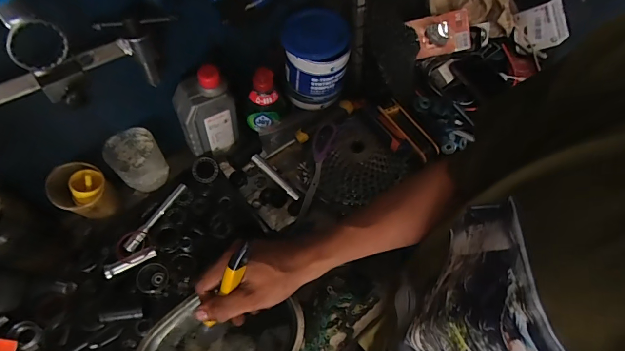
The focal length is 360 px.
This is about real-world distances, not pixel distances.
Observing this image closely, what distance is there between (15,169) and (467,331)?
53.6cm

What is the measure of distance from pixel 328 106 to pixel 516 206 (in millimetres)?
422

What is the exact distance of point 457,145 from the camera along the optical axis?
605 mm

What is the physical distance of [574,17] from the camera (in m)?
0.704

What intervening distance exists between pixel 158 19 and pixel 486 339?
44.8 cm

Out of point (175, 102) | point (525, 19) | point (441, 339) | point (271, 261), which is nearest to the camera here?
point (441, 339)

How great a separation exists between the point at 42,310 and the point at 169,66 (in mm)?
372

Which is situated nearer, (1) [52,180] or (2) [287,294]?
(2) [287,294]

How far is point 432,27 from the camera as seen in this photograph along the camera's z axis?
2.306 feet

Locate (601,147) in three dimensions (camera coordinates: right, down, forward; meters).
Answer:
(0.161, -0.015, 0.201)

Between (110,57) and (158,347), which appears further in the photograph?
(158,347)

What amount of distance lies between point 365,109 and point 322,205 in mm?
184

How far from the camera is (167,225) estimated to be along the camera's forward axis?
1.832 feet

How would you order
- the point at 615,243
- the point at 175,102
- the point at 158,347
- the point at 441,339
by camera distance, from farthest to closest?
the point at 175,102 → the point at 158,347 → the point at 441,339 → the point at 615,243

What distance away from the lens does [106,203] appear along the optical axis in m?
0.536

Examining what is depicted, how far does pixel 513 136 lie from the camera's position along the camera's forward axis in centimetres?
29.8

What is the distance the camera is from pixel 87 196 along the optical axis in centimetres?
49.7

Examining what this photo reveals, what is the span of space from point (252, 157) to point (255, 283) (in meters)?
0.277

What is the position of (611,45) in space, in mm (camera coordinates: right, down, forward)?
(179, -78, 216)

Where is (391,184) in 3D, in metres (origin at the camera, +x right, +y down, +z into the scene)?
(0.128, 0.015, 0.591)

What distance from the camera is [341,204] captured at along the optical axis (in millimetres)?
591

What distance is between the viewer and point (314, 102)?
613 millimetres

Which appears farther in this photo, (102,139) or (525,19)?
(525,19)
